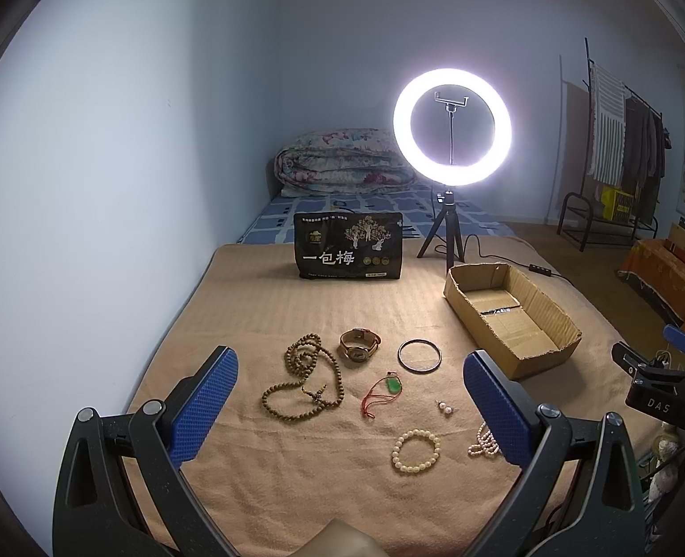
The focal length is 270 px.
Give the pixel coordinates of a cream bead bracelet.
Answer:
(416, 446)

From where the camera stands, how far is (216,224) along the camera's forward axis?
2.404ft

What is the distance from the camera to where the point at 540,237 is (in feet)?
5.413

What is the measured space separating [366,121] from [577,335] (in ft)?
5.318

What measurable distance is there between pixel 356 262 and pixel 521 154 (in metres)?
1.925

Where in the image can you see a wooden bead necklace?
(307, 379)

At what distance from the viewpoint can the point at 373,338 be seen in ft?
1.445

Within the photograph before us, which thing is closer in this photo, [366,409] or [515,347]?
[366,409]

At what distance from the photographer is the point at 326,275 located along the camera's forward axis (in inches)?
24.33

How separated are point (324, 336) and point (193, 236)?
0.421m

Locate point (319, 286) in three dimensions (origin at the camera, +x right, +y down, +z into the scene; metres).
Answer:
(-0.050, 0.017, 0.598)

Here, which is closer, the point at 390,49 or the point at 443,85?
the point at 443,85

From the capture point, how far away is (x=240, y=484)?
0.780 feet

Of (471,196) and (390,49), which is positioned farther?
(471,196)

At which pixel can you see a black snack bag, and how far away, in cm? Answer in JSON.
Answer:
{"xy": [349, 252], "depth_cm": 59.9}

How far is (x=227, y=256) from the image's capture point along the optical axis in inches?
28.37

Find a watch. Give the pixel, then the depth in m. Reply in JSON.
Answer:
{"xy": [358, 344], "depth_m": 0.443}

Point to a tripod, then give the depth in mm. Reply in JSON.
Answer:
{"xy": [451, 139], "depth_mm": 498}

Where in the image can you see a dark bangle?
[419, 356]

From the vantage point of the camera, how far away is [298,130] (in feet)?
5.035

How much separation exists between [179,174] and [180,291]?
0.269 metres

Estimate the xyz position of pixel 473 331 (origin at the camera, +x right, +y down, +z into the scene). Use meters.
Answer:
(0.222, 0.091, 0.419)

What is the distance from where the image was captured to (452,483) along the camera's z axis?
0.232 m
